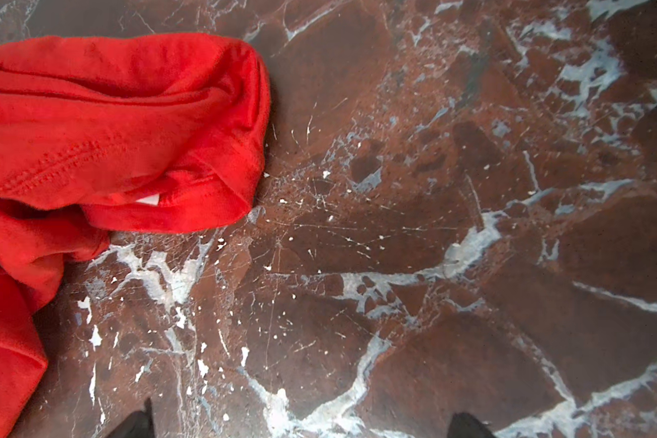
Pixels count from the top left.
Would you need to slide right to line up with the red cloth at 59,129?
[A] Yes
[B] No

[B]

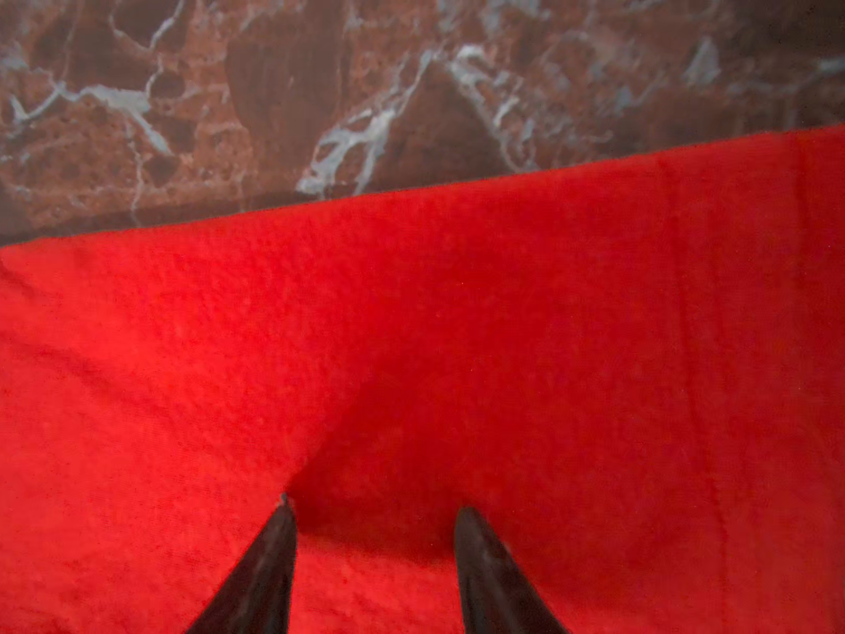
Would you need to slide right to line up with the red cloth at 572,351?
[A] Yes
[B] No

[A]

